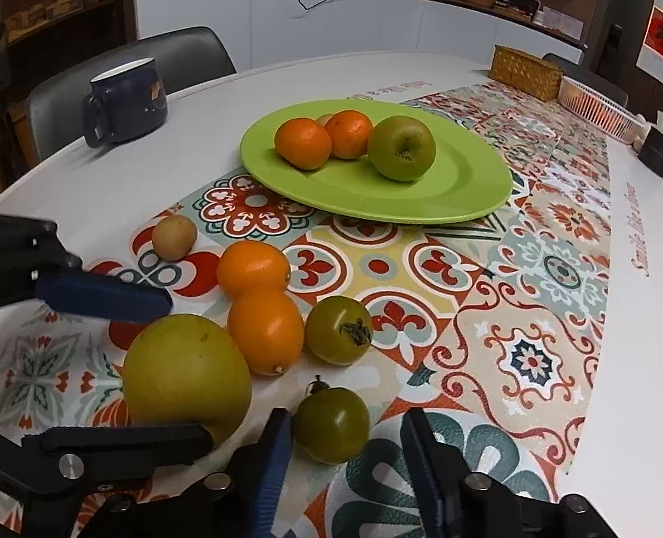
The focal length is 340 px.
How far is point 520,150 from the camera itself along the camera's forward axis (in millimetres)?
353

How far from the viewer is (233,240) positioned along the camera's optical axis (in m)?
0.204

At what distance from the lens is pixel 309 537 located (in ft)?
0.315

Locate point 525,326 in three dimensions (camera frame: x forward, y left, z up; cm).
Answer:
(16.9, -10.8, -2.9)

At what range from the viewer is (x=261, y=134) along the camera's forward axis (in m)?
0.274

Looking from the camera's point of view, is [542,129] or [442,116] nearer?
[442,116]

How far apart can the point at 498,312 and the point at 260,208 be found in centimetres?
16.3

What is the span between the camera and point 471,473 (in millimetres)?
71

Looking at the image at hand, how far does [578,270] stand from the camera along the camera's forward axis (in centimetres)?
20.8

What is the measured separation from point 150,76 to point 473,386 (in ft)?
1.336

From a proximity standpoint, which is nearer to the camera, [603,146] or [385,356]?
[385,356]

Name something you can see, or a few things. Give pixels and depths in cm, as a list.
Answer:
- dark blue mug [127,103]: 29.2 cm
- large yellow pear [186,372]: 9.6 cm
- green plate [459,186]: 24.5 cm

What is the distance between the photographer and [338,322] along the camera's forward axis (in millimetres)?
134

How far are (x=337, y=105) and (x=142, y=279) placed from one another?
0.259 metres

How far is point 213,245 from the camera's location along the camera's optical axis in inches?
7.88

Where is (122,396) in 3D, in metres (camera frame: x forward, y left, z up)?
(0.130, 0.098, -0.055)

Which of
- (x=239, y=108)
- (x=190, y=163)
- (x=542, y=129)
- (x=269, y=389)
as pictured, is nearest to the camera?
(x=269, y=389)

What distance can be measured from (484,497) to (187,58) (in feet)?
2.201
